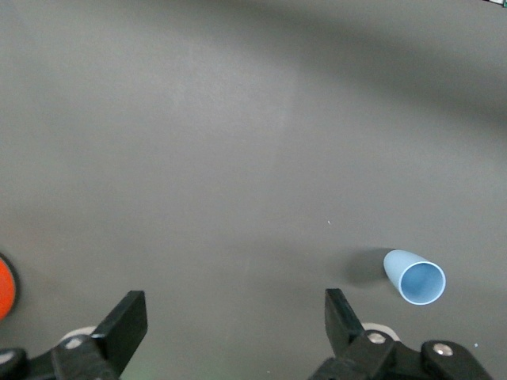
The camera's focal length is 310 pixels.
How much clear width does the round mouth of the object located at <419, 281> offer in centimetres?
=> Approximately 7.0 cm
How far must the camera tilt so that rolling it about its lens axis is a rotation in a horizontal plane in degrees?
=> Approximately 7 degrees
